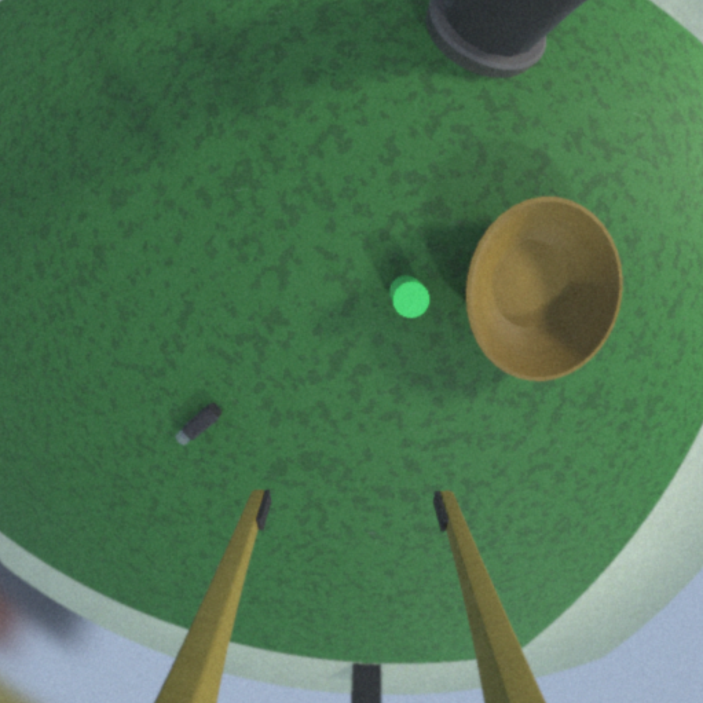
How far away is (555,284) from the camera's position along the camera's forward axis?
230 millimetres

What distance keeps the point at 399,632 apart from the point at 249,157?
638mm

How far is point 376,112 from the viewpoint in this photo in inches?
7.79

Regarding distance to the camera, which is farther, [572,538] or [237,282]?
[572,538]

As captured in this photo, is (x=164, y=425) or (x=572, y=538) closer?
(x=164, y=425)

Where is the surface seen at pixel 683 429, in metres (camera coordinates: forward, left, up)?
(0.279, -0.410, -0.095)

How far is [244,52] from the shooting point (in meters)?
0.180

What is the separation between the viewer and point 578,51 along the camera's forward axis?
162 mm

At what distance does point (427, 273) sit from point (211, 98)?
21.0 cm

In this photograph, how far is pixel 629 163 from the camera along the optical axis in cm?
19.2

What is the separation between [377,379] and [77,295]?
0.935 ft

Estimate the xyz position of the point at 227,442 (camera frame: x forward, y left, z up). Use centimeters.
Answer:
(29.3, 11.3, -8.2)

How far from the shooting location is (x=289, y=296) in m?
0.246

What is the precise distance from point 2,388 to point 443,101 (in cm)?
58.9

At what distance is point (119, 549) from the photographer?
382mm

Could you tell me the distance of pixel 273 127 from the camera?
20.3cm

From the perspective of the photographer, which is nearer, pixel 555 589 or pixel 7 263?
pixel 7 263
